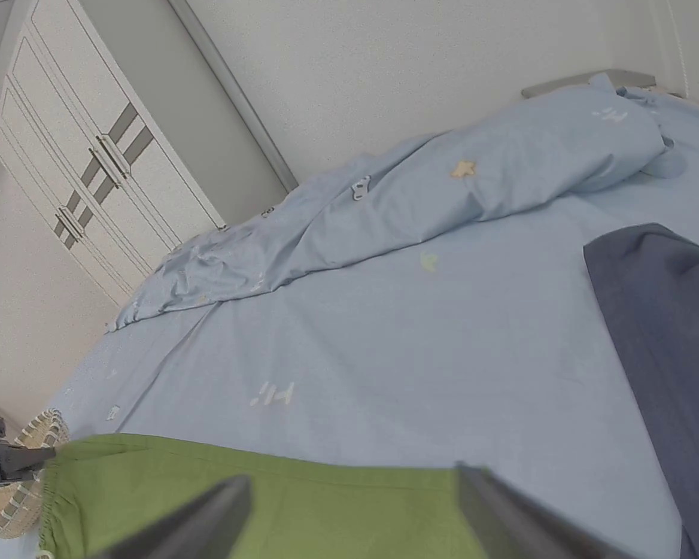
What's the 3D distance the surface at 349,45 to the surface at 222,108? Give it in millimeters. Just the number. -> 646
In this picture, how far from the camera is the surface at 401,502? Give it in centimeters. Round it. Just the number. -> 15
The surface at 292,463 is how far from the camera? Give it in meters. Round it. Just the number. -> 0.21
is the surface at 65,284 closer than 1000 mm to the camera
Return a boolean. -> False
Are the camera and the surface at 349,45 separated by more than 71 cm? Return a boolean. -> True
